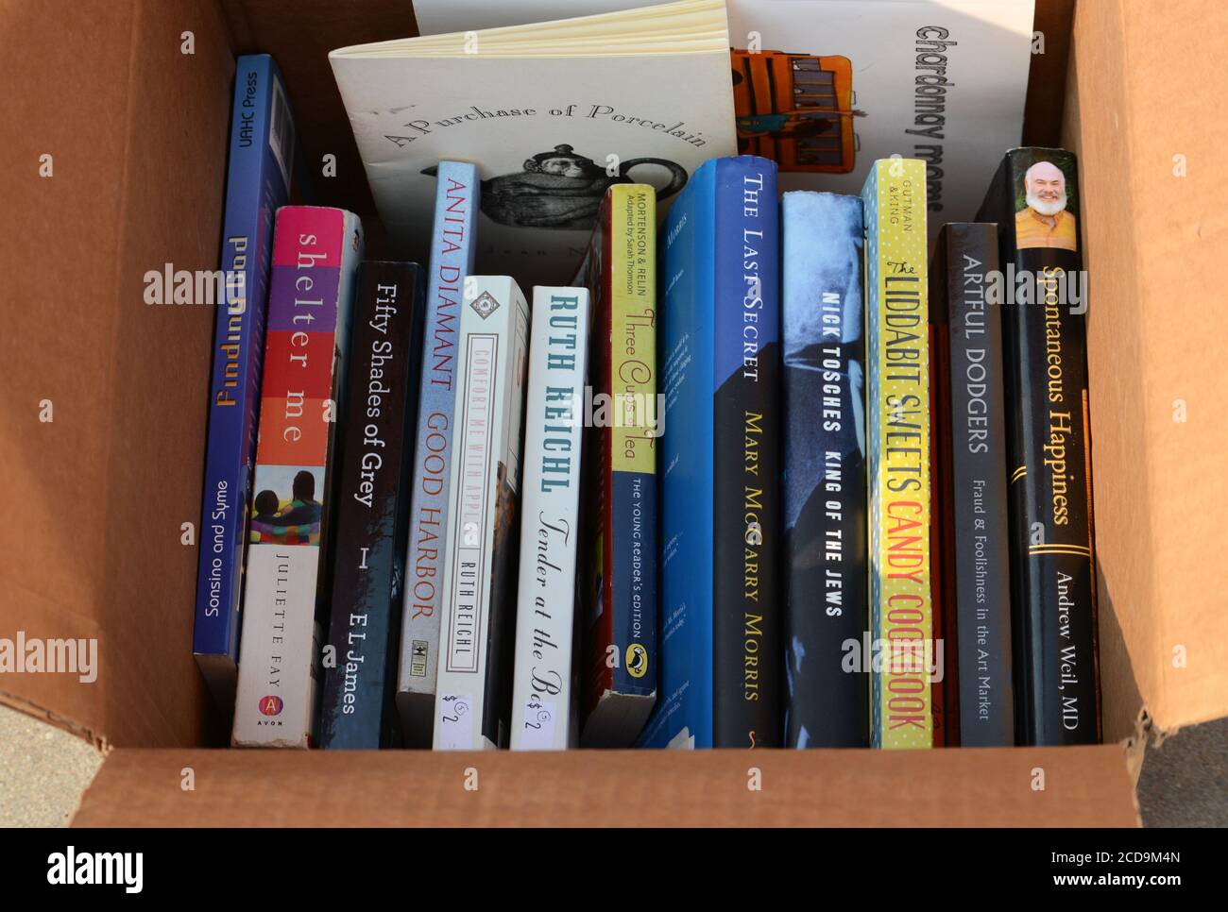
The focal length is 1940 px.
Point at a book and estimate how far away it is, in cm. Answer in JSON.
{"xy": [241, 359], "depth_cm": 78.9}
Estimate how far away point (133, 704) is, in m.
0.706
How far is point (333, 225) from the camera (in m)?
0.802
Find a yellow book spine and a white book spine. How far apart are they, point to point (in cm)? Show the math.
Yellow book spine: at (896, 458), depth ≈ 73.7 cm
White book spine: at (480, 519), depth ≈ 73.8 cm
Offset in the image plane ≈ 16.0 cm
Depth offset = 73.8 - 73.7 = 0.1 cm
Total distance = √(offset in the image plane² + depth offset²) = √(16.0² + 0.1²) = 16.0 cm
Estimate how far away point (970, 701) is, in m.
0.729
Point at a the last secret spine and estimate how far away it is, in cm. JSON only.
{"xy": [747, 455], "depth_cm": 75.6}
